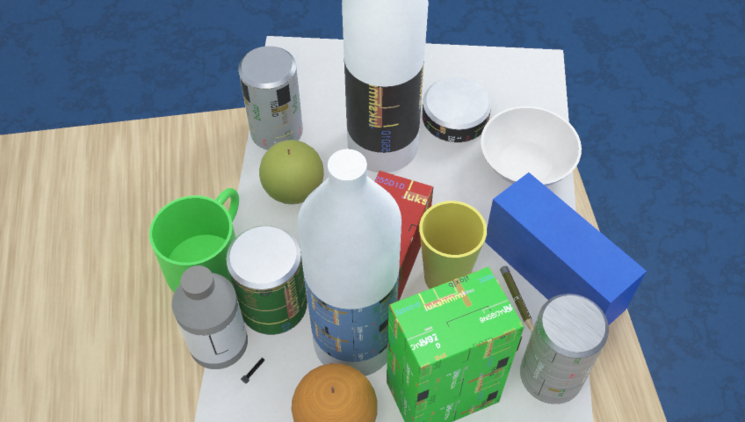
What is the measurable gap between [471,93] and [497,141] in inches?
2.72

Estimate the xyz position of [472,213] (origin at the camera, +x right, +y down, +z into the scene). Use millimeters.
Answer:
(104, 2, 890)

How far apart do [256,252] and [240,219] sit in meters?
0.162

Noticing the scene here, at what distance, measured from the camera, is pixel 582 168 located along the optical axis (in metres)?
2.151

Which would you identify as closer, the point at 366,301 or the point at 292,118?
the point at 366,301

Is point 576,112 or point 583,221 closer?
point 583,221

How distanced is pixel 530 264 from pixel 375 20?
1.018 ft

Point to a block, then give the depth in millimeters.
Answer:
(560, 248), 879 millimeters

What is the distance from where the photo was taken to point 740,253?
201.2 centimetres

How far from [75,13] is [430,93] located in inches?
68.06

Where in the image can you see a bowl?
(531, 144)

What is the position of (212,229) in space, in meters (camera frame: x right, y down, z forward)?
(-0.183, 0.021, 0.972)

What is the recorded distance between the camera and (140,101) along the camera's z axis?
227.5 centimetres

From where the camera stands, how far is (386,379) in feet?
2.881

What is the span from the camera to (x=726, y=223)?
2059 mm

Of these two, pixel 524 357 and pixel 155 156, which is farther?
pixel 155 156

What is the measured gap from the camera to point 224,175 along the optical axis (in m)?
1.037

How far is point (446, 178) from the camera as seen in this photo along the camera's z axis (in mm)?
1035

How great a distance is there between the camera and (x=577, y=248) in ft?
2.883
